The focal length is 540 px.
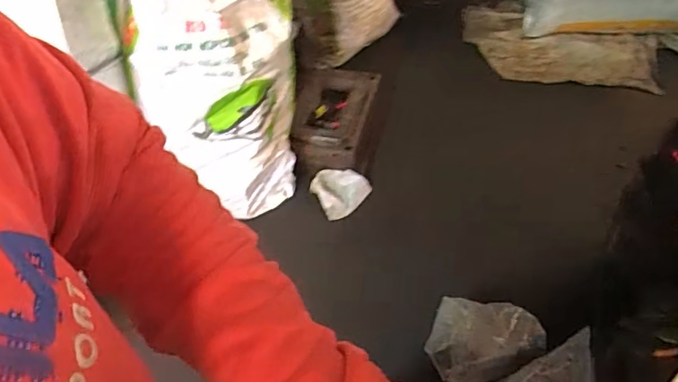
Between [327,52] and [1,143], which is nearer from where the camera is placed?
[1,143]

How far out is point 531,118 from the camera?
7.063ft

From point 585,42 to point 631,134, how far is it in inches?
19.55

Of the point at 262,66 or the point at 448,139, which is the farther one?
the point at 448,139

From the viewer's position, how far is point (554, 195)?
1.952m

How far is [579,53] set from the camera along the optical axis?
217.1 centimetres

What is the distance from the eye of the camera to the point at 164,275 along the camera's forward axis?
0.291m

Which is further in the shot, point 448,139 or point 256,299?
point 448,139

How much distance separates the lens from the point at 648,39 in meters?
2.267

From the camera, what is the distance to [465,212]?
2120mm

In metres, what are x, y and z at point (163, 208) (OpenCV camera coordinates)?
(-0.094, 0.009, 0.293)

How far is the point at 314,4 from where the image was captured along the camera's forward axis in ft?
6.385

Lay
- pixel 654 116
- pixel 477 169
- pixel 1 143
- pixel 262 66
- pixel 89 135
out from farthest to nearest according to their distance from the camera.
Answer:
1. pixel 477 169
2. pixel 654 116
3. pixel 262 66
4. pixel 89 135
5. pixel 1 143

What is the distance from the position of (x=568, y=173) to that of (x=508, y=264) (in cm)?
39.9

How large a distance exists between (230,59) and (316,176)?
556mm

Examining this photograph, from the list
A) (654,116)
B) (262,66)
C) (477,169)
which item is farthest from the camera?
(477,169)

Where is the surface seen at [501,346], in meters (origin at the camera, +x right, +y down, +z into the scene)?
(0.350, 0.334, 1.170)

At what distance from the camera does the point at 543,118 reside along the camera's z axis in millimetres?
2127

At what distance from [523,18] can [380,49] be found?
24.65 inches

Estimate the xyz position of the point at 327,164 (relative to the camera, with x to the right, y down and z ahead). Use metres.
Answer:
(-0.035, -0.082, 1.686)

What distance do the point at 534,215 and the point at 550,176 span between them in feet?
0.545

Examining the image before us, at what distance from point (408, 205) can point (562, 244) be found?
65.2 centimetres

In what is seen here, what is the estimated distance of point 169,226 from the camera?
0.292 metres
